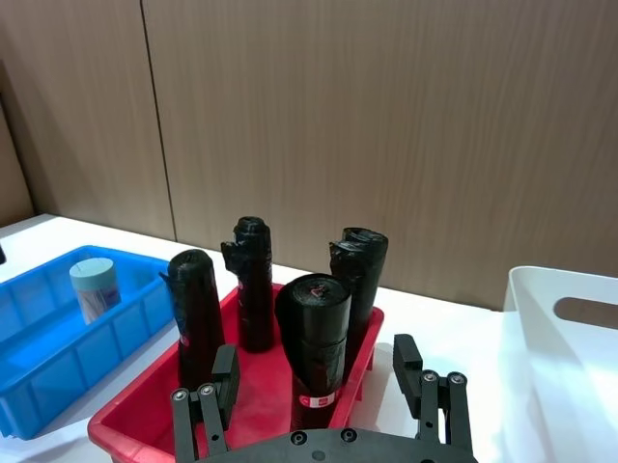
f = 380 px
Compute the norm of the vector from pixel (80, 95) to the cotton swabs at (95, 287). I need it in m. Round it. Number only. 0.44
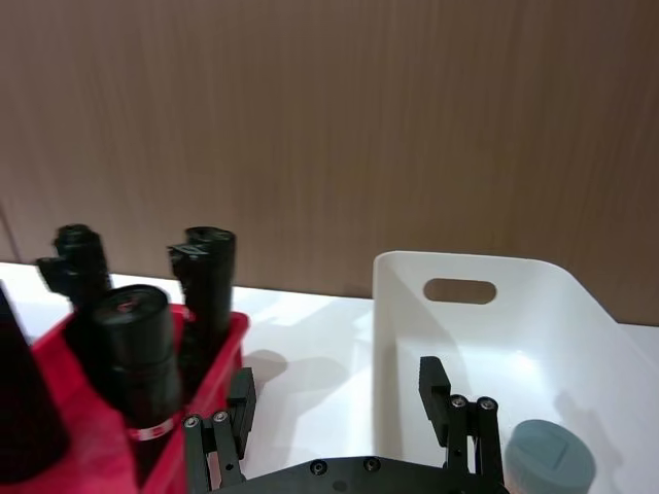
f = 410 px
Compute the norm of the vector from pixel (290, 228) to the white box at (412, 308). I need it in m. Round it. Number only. 0.19
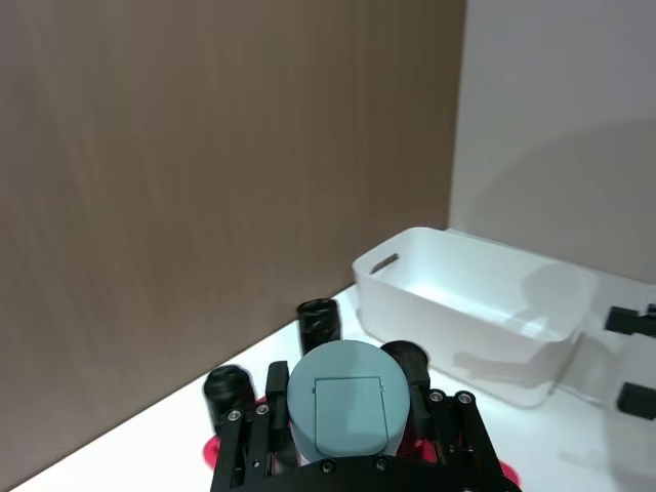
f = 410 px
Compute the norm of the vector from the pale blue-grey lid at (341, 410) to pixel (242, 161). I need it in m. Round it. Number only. 0.42
